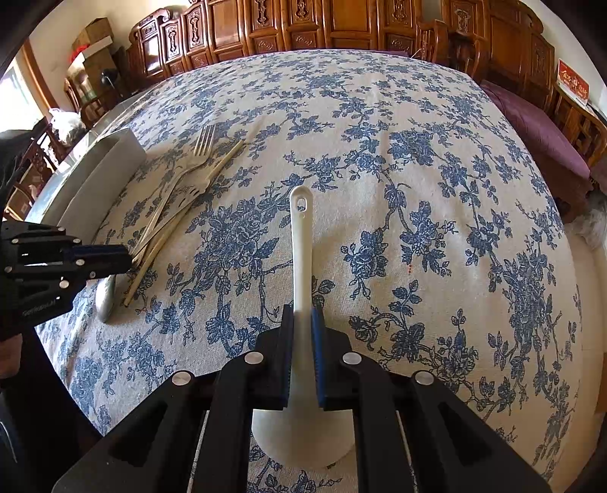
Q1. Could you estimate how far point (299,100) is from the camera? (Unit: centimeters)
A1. Around 26.3 centimeters.

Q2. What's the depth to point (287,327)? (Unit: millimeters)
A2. Point (287,327) sits about 100 millimeters away.

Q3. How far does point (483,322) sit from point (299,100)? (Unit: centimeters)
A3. Straight line: 31.5 centimeters.

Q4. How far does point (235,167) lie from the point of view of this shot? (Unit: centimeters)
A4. Estimated at 20.4 centimeters.

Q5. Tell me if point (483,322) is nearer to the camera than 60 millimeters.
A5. No

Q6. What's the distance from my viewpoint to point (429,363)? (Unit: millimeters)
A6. Its depth is about 107 millimeters.

